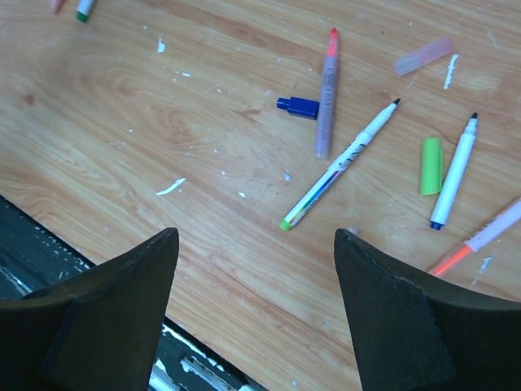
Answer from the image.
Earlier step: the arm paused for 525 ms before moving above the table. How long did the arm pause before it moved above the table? 525 ms
Along the gripper's forward direction, how far do the fingertips have left to the uncapped blue-ended pen at pixel (454, 176)? I need it in m. 0.072
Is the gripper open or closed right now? The gripper is open.
Estimate how far from the lens the pale pink cap at pixel (423, 55) is. I need it in m. 0.231
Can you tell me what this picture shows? Several markers and loose caps lie scattered on a scuffed wooden surface, with two dark gripper fingers at the bottom of the view.
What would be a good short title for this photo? Markers scattered on a wooden table
